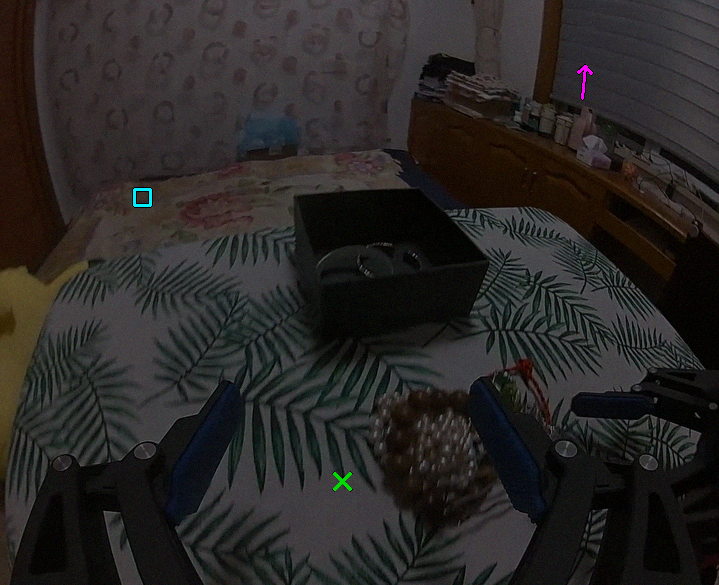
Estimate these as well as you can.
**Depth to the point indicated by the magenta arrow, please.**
1122 millimeters.

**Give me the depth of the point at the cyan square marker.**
1035 millimeters.

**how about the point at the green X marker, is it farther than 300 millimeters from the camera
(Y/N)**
N.

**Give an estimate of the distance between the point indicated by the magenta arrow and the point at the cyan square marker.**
2247 millimeters.

